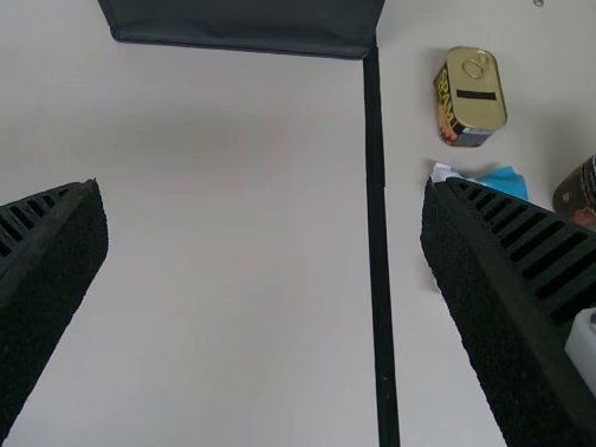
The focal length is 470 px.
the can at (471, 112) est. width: 0.064m.
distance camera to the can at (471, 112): 0.462m.
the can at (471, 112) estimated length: 0.107m.
